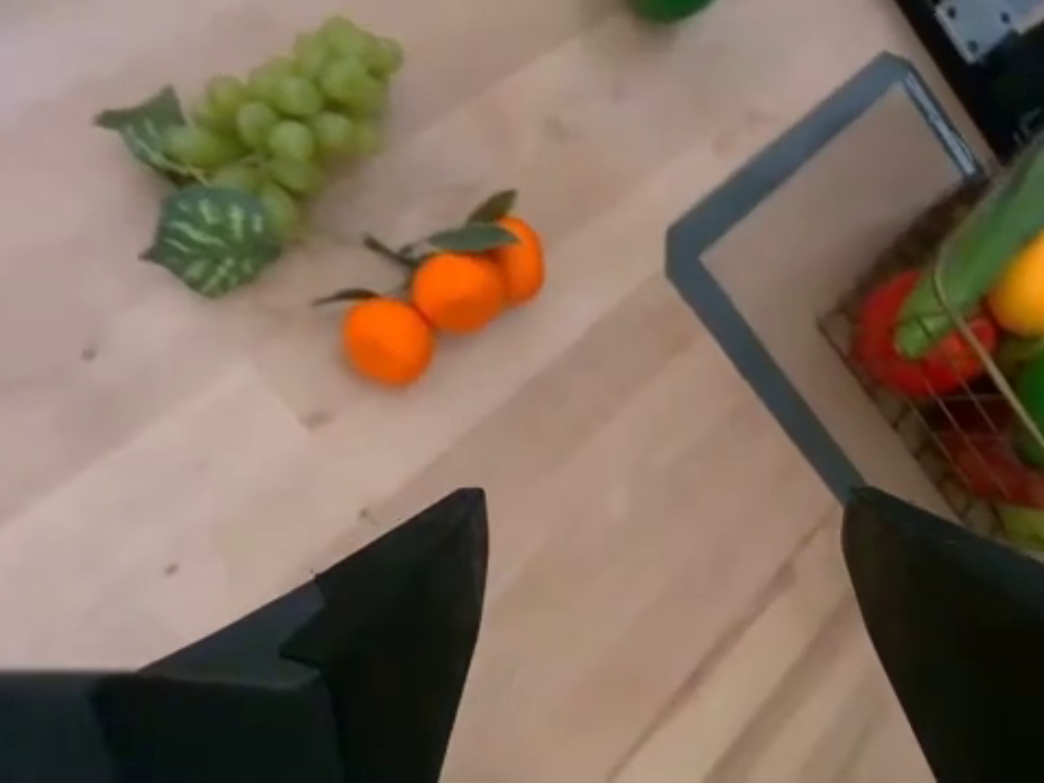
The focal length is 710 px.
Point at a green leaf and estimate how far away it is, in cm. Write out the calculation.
Pixel: (215, 248)
Edges: (186, 285), (246, 190)
Size in pixels = √((246 - 186)² + (285 - 190)²) = 112 px
Real size ≈ 4.9 cm
Depth = focal length × real size / size in pixels = 710 × 4.9 / 112 = 31.1 cm
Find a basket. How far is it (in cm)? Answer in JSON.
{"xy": [959, 423], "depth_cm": 44.2}
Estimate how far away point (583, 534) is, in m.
0.39
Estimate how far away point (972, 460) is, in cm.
44.3
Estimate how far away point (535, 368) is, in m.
0.39
